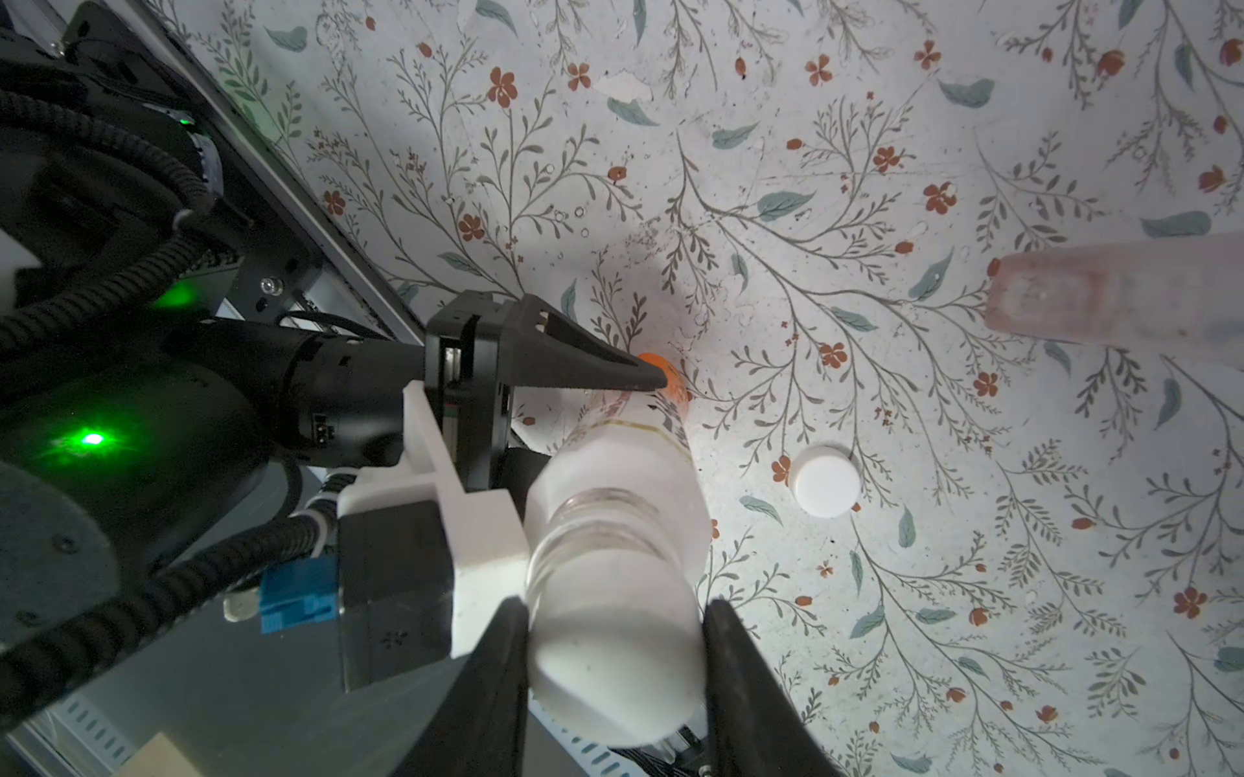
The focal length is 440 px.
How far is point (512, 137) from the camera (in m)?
0.261
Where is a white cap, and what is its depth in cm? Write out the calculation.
Position in the image: (611, 665)
Edges: (529, 647), (704, 647)
Size in pixels = 704 - 529 = 175 px
Real size: about 3.6 cm
Depth = focal length * real size / size in pixels = 440 * 3.6 / 175 = 9.1 cm
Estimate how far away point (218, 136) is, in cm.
27.7
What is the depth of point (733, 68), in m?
0.240
